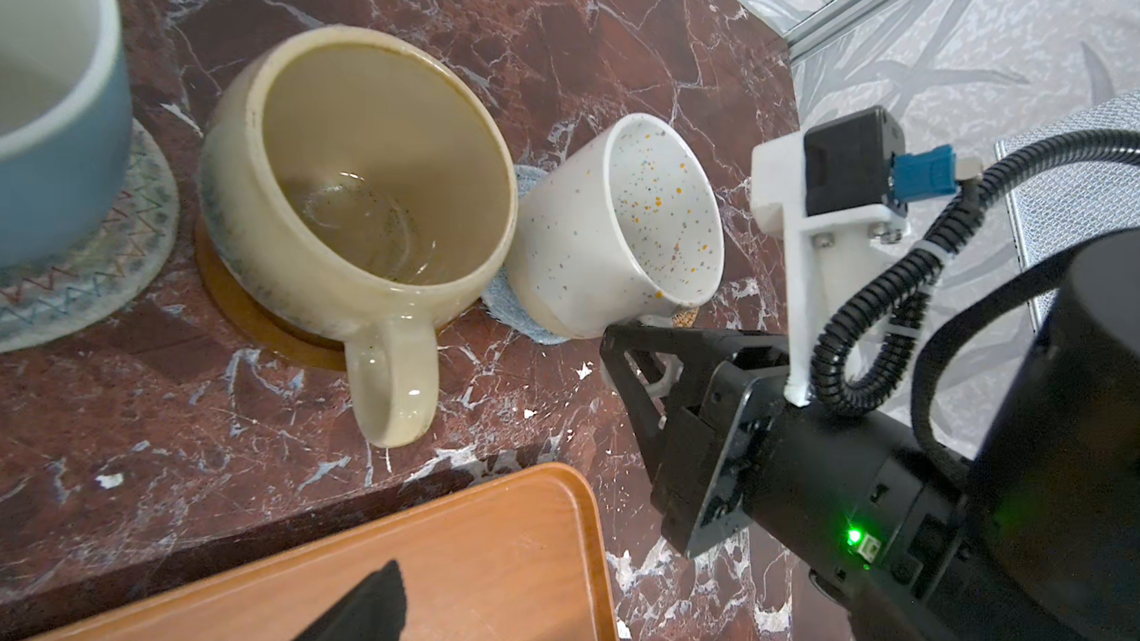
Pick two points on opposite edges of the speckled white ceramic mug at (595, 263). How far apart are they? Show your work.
True size ≈ 11.9 cm
Edge pixels: (528, 315), (708, 179)
Apparent size = sqrt((708 - 528)^2 + (315 - 179)^2) = 226 px
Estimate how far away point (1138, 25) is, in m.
0.451
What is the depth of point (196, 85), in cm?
19.9
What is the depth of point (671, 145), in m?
0.243
